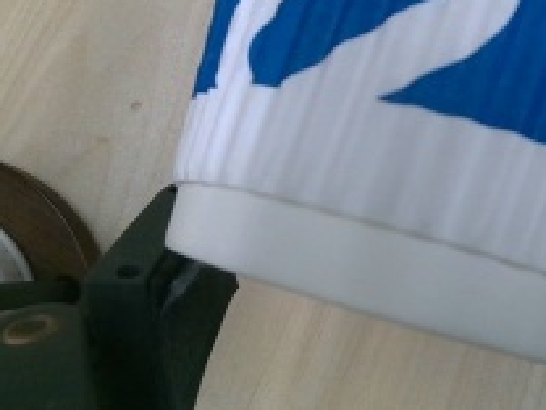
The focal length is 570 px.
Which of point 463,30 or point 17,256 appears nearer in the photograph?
point 463,30

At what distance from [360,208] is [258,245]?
1.1 centimetres

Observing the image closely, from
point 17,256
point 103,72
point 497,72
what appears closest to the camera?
point 497,72

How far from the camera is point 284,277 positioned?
0.181ft

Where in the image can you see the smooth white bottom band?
(405, 279)

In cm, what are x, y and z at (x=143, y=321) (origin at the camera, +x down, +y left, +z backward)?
(1.4, 1.6, -7.3)

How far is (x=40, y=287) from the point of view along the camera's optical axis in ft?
0.483

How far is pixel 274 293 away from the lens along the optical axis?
18.0 centimetres

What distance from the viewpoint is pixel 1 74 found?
19.5 centimetres

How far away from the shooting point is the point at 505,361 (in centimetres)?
17.2

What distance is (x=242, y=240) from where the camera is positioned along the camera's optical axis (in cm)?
5.8

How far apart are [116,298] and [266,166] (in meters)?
0.030

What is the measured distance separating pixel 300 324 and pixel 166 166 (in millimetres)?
65

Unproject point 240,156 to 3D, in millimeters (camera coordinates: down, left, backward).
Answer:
(-5, 3, -57)

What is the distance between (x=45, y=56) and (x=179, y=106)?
0.047m

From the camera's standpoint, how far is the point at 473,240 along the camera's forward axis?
4.9 cm

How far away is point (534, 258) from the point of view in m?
0.049

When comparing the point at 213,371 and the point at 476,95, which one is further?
the point at 213,371
